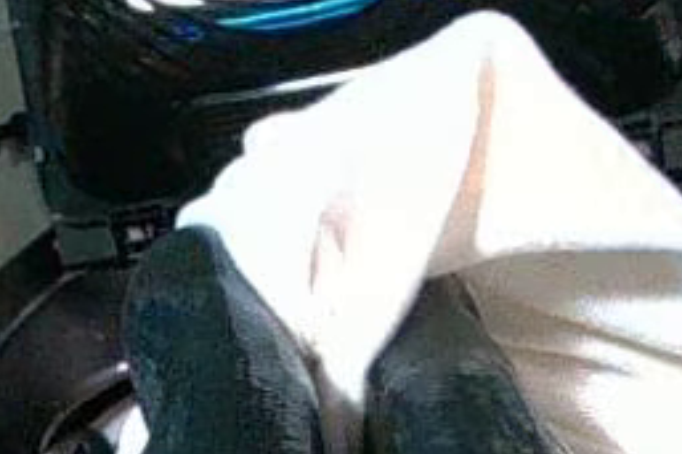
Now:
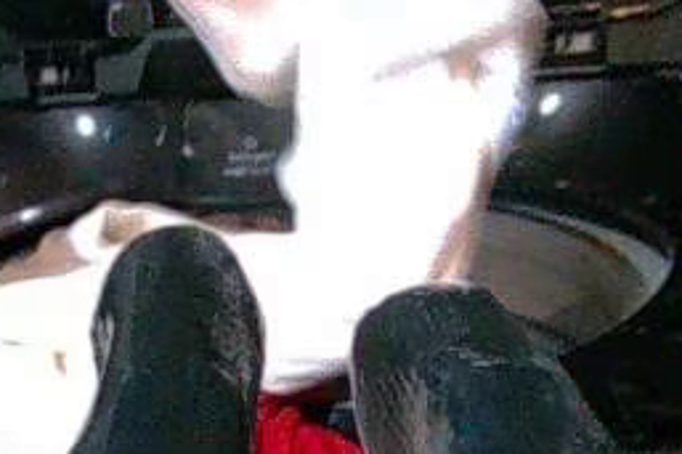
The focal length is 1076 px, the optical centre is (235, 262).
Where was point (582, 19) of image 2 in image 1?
[637, 129]
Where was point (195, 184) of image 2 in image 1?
hidden
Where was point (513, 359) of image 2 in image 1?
on the gripper
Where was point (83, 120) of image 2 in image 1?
hidden
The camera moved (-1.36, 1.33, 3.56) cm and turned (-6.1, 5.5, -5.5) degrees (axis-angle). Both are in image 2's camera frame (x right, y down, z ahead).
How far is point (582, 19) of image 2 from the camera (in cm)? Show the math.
Match in image 1: (637, 129)
Lens distortion: small
Without the rotation = (637, 129) rotated by (6.1, -5.5, 5.5) degrees = (545, 51)
Shift in x = 545 - 582 = -37 px
Pixels from centre = 545 - 235 = 310 px
Depth = (focal length * move right - pixels from centre * move ahead) / shift = (1076 * (-1.36) - 310 * 3.56) / (-37) = (-1463.36 - 1103.6) / (-37) = -2566.96 / (-37) = 69.4 cm
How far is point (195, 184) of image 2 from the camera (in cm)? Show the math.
Match in image 1: hidden, so can't triangulate
Depth: about 72.0 cm
